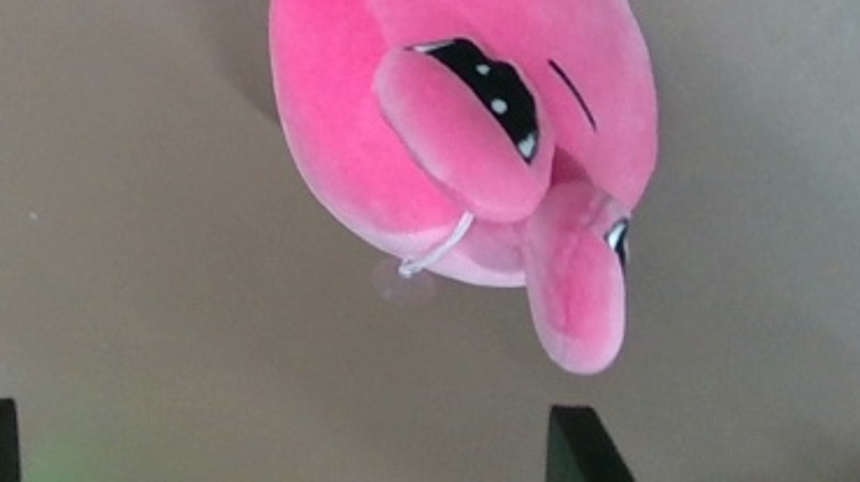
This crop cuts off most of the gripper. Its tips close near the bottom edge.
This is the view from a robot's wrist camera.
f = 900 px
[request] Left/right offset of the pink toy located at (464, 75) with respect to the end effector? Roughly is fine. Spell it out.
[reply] Right by five centimetres.
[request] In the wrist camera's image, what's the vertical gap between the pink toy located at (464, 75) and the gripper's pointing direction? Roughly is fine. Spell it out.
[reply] Up by seven centimetres.
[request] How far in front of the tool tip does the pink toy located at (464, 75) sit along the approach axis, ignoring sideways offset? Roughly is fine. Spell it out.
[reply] Eleven centimetres.
